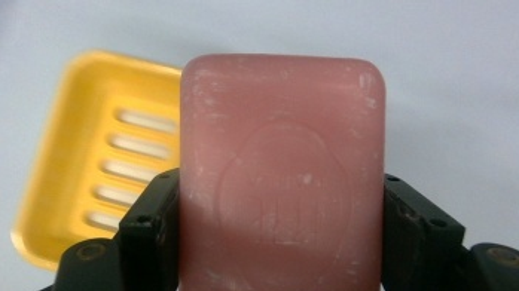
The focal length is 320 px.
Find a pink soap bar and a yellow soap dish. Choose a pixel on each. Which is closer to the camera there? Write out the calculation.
Pink soap bar: pixel (283, 113), depth ≈ 6.8 cm
Yellow soap dish: pixel (109, 146), depth ≈ 20.8 cm
Depths: 6.8 < 20.8
Answer: pink soap bar
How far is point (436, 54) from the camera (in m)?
0.220
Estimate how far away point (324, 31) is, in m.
0.223
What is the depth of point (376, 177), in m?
0.071
